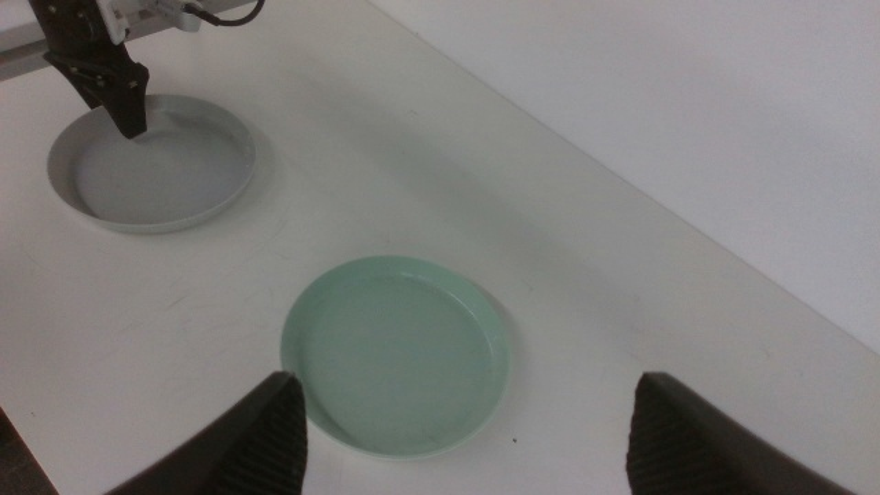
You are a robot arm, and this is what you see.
From the camera's point of view, is the grey bowl at [151, 164] or the mint bowl at [396, 354] farther away? The grey bowl
Does a 97 mm opening suffice to grasp the mint bowl at [396, 354] across its width? (yes/no) No
